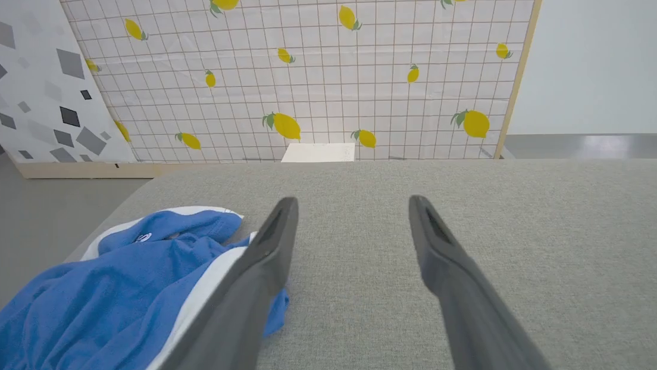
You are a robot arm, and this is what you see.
Depth ordering question: the surface at <186, 220> in front of the garment at <100, 314> relative to the camera?
No

Now find how far the surface at <186, 220> is from the garment at <100, 314>. Answer in cm. Round it.
~10 centimeters

I want to know how far the surface at <541, 198> is from the camera. Answer in cm. Round it.
~32 centimeters

Is the surface at <222, 11> more distant from the camera than 180 centimeters?
No

Quick check: how far is the surface at <222, 11> from the surface at <541, 198>? Answer in cm. Round it.
~83 centimeters

I need to know: is the surface at <528, 199> over 60 centimeters from the camera?
No

Guess how far the surface at <209, 130> is from the lens. Answer in cm. Round it.
~98 centimeters

Estimate the distance between the camera and the surface at <388, 24>. Answer in cm. Round it.
~74 centimeters

